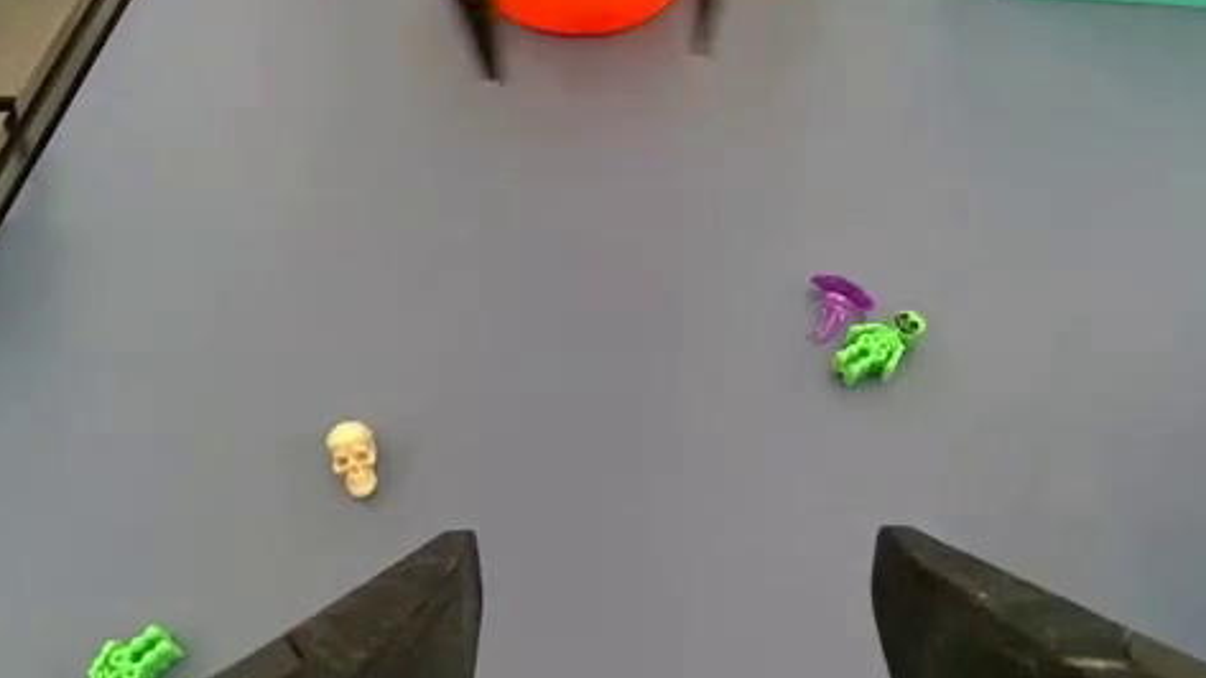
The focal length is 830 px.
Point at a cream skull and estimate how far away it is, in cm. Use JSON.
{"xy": [350, 442], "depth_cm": 25.8}
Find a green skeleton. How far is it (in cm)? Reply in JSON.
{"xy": [875, 342], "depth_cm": 27.5}
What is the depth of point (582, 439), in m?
0.27
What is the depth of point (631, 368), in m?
0.28
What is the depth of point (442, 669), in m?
0.09
